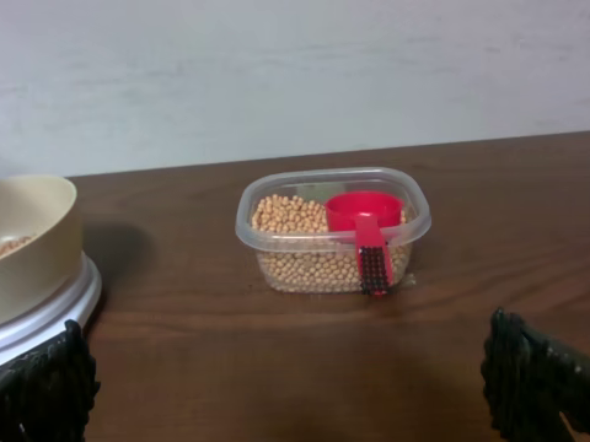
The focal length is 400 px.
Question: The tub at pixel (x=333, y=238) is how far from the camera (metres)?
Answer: 0.298 m

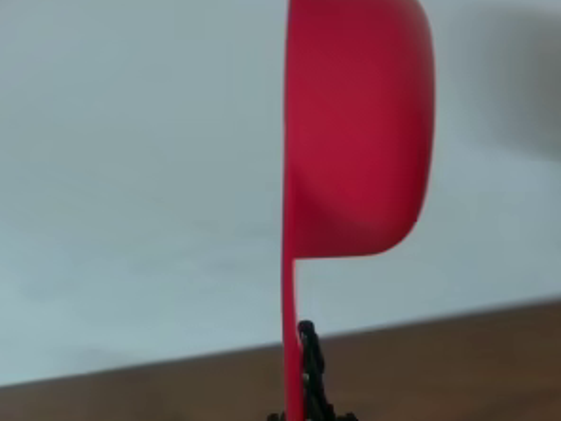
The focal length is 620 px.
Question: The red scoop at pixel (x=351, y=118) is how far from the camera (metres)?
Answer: 0.107 m

